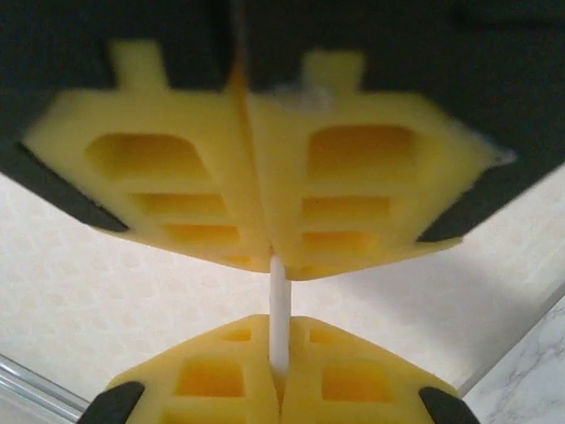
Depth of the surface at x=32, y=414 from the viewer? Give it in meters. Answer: 0.654
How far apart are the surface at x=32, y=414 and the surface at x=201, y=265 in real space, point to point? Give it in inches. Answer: 15.4
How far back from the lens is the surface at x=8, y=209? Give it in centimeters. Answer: 55.8
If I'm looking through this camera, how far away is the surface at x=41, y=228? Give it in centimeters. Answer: 56.3
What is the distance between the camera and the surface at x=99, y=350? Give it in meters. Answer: 0.637
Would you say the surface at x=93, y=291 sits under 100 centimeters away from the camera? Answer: yes
